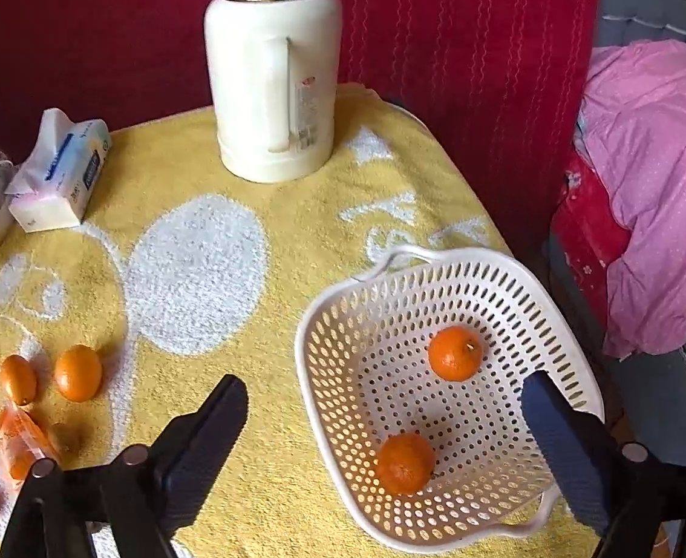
What's the camera depth reading for the white basket at (328, 310)?

roughly 22.0 centimetres

Which one is deeper in the image, the cream thermos at (274, 56) or the large orange at (405, 463)?

the cream thermos

How far away does point (227, 53) sit from the point where this was shot?

roughly 24.9 centimetres

